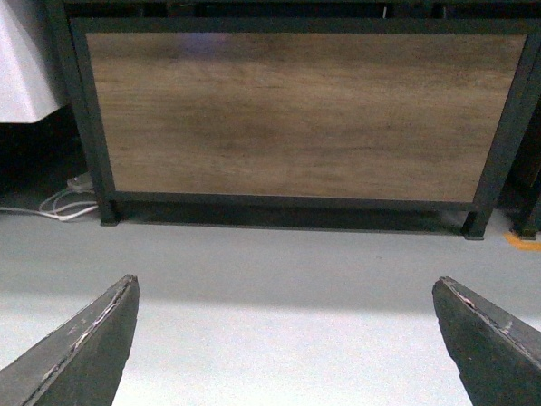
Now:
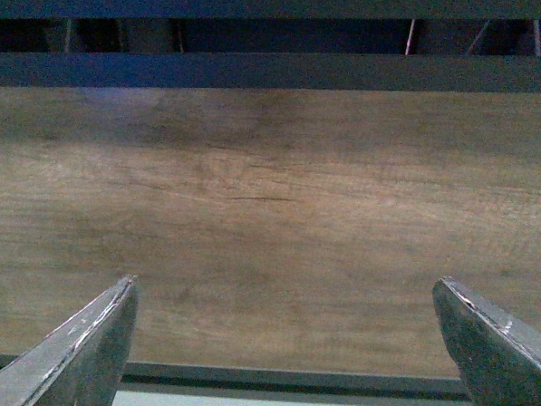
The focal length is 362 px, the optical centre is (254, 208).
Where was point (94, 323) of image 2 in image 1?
on the gripper
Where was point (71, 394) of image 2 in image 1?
on the gripper
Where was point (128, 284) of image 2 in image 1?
on the gripper
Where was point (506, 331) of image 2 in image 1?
on the gripper
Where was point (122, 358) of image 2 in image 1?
on the gripper
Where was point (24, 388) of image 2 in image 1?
on the gripper
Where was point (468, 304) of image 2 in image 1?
on the gripper
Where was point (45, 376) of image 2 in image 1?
on the gripper
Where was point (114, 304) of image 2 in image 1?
on the gripper
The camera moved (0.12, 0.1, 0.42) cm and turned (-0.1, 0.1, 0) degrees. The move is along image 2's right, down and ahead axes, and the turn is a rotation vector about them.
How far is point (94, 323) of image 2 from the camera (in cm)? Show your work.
Match in image 1: it moves with the camera, so can't triangulate
Estimated depth ≈ 7.8 cm
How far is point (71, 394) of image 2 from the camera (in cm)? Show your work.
Match in image 1: it moves with the camera, so can't triangulate
Estimated depth ≈ 7.0 cm
